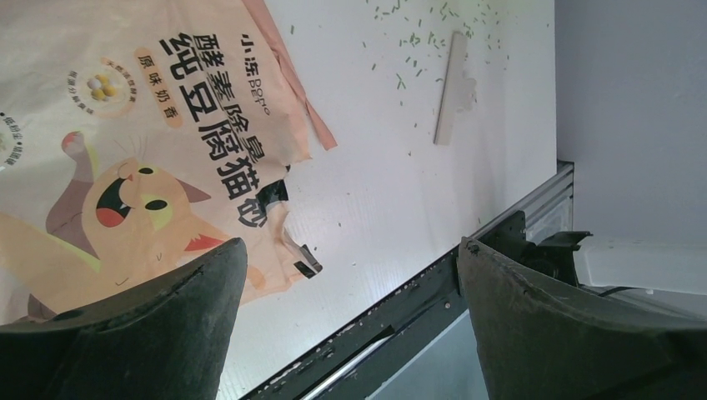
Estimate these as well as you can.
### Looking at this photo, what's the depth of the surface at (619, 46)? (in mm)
The surface at (619, 46) appears at a camera distance of 615 mm.

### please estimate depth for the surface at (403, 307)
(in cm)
The surface at (403, 307) is at a depth of 50.1 cm.

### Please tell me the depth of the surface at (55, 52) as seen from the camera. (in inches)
Along the camera's viewing axis, the surface at (55, 52) is 8.5 in out.

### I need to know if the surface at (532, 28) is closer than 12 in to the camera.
nope

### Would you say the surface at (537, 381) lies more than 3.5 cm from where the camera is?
yep

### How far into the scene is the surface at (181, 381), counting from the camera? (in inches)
Seen from the camera, the surface at (181, 381) lies at a depth of 3.7 in.

